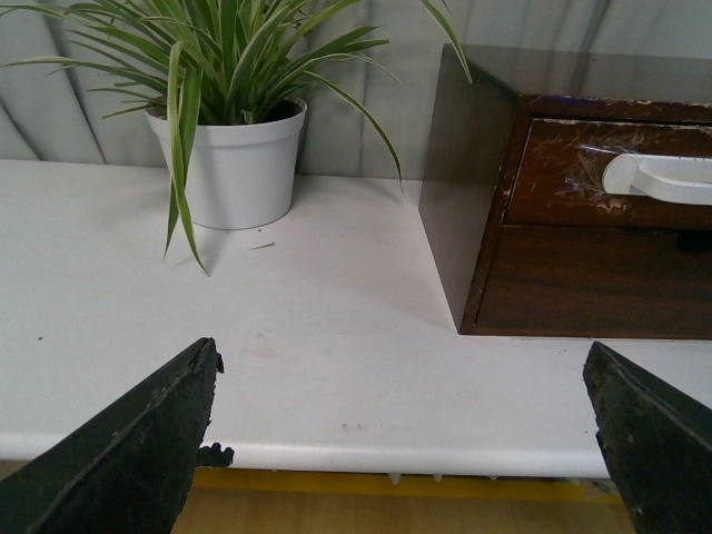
Input: how far in front of the tool tip is the potted plant near column 234, row 168, along the approach
[inches] Reply in plain English.
Output: About 15.9 in along the axis.
Input: In which direction and by how much should the end effector translate sideways to align with the potted plant near column 234, row 168 in inches? Reply in plain English.
Output: Approximately 5.7 in to the left.
